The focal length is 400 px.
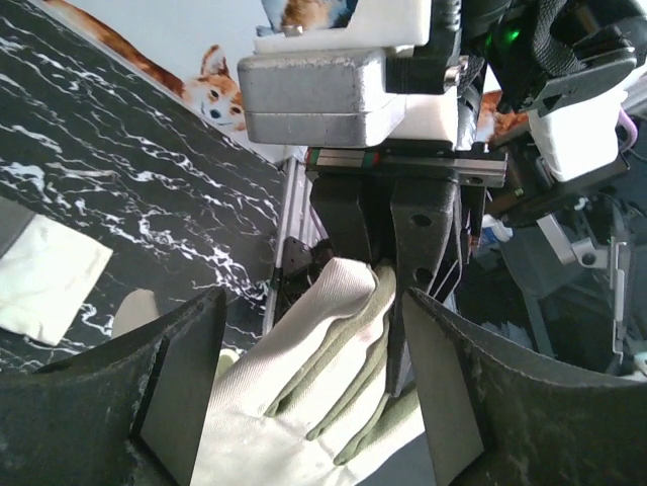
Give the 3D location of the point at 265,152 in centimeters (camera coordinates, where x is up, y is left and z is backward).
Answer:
(18.3, 9.8, -77.1)

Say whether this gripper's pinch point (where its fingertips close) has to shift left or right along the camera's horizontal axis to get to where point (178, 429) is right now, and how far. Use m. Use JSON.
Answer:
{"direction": "left", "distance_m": 0.034}

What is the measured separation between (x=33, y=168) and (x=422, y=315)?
19.81 inches

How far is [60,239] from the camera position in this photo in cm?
43.7

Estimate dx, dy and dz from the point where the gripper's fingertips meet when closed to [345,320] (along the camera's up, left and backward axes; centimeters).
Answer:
(-1.1, -1.3, -1.1)

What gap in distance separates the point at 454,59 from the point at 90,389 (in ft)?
0.350

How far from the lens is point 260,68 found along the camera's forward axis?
104 millimetres

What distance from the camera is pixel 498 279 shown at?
2836mm

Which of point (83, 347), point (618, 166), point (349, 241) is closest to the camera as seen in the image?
point (349, 241)

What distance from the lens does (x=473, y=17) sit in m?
0.160

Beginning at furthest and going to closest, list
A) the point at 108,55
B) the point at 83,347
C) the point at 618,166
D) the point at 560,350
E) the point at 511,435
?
1. the point at 560,350
2. the point at 108,55
3. the point at 83,347
4. the point at 618,166
5. the point at 511,435

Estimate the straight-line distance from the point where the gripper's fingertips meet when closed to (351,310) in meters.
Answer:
0.017

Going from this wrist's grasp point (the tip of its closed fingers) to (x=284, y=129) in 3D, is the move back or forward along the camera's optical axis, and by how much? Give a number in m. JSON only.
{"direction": "back", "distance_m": 0.037}

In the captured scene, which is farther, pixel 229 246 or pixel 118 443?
pixel 229 246

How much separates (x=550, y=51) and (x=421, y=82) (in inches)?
5.24

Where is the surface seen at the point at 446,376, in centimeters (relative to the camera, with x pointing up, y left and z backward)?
(-3.2, -3.2, -9.8)

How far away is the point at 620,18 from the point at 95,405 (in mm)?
250

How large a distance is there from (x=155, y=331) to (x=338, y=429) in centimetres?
13.0

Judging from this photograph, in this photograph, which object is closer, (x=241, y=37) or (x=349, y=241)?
(x=349, y=241)

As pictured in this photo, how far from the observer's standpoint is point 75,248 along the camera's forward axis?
0.444m

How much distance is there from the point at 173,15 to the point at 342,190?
2.054ft

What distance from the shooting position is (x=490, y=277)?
2837mm

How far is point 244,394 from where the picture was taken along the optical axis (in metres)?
0.151

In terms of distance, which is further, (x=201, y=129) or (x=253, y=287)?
(x=201, y=129)

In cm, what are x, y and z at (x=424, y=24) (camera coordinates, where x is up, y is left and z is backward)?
(5.3, -2.6, -9.4)

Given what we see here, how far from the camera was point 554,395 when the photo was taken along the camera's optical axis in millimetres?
53

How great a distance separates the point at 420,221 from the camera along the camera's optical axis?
0.148 metres
